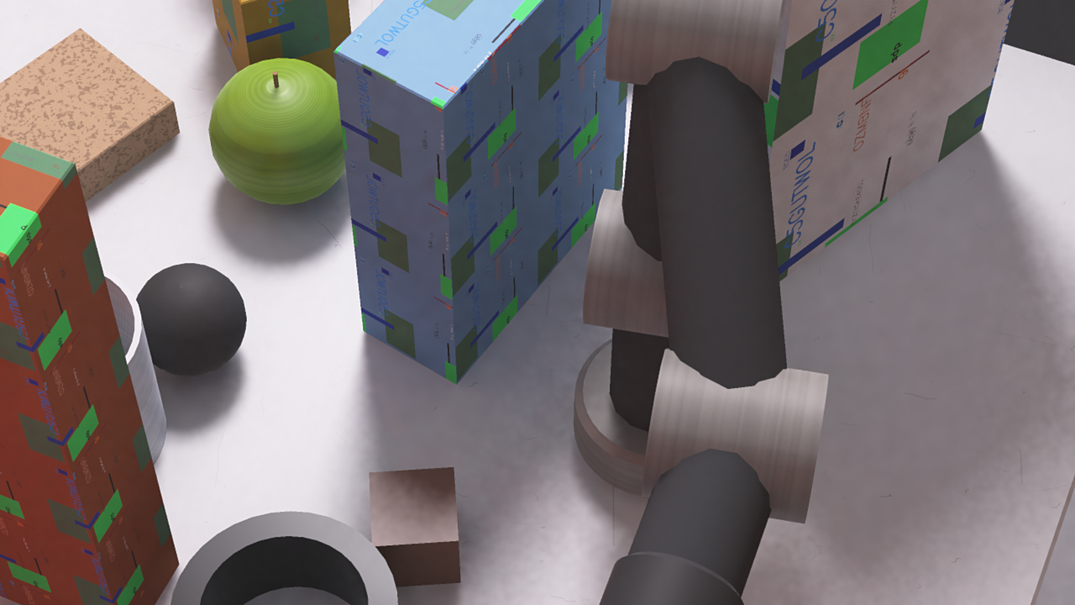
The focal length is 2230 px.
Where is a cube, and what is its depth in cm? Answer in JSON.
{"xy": [416, 524], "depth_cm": 103.3}
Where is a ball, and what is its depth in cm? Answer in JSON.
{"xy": [191, 318], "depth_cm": 108.8}
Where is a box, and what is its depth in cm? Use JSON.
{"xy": [472, 161], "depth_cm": 100.9}
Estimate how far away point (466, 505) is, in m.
1.086
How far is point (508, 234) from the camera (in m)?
1.089
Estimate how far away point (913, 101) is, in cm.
113.6
